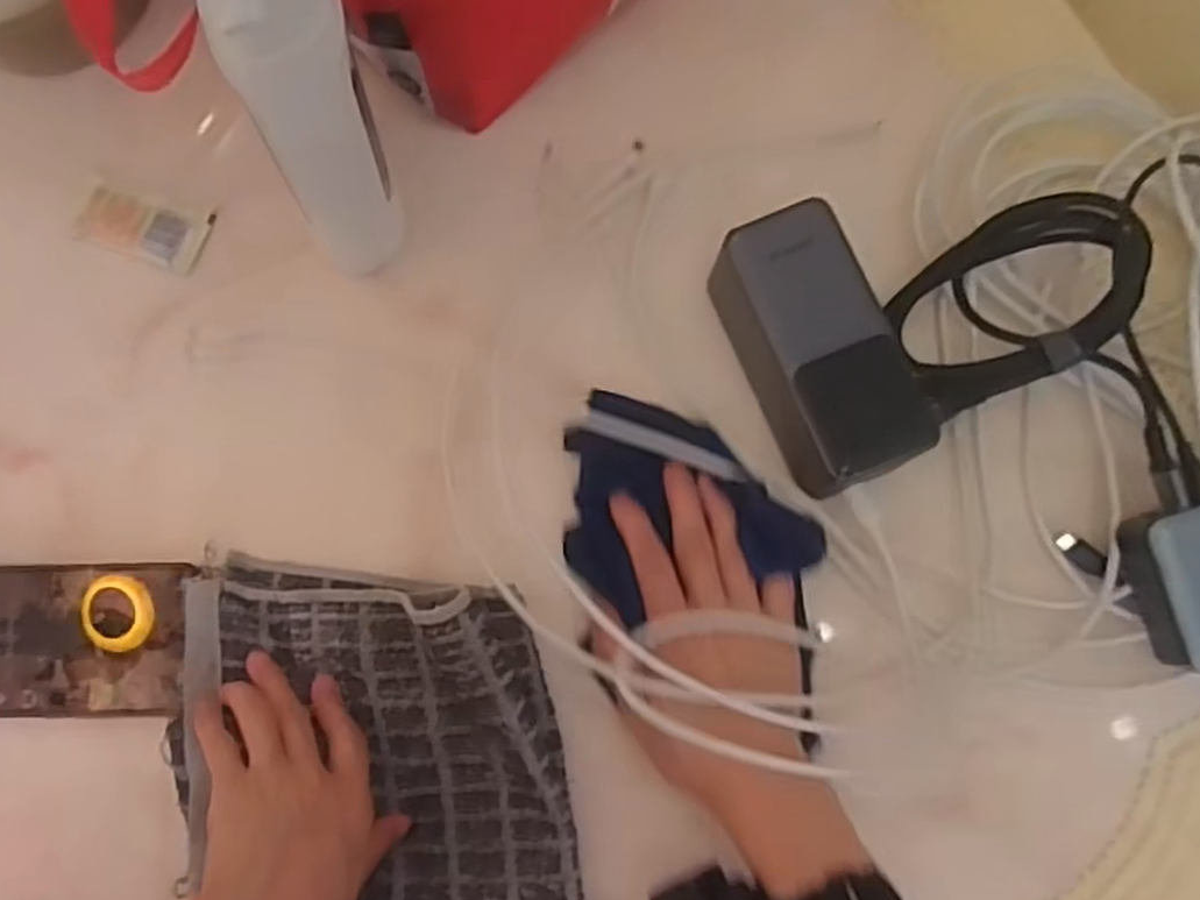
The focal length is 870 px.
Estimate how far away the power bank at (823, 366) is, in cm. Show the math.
Opposite edges: (751, 221), (880, 476)
Actual span ≈ 13.5 cm
Span in the image = √((880 − 751)² + (476 − 221)²) = 286 px
Depth = focal length × actual span ÷ span in the image = 870 × 13.5 ÷ 286 = 41.1 cm
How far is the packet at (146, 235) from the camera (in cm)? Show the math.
Opposite edges: (80, 213), (206, 245)
Actual span ≈ 7.2 cm
Span in the image = √((206 − 80)² + (245 − 213)²) = 130 px
Depth = focal length × actual span ÷ span in the image = 870 × 7.2 ÷ 130 = 48.2 cm
